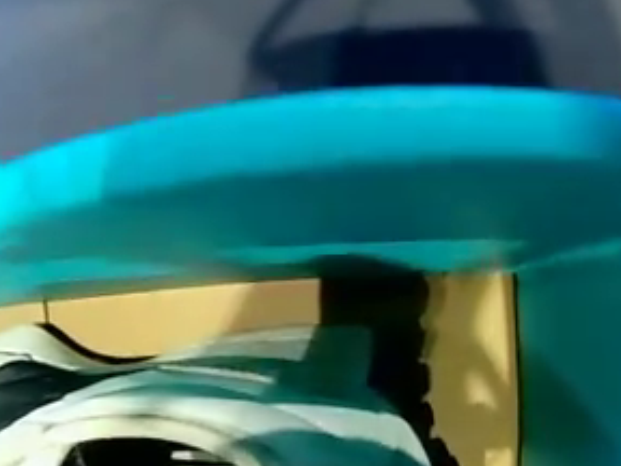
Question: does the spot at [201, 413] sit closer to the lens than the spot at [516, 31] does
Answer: yes

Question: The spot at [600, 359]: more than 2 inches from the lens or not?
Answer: yes

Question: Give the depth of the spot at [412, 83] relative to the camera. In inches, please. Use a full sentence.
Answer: The camera sees the spot at [412, 83] at a depth of 7.4 inches.

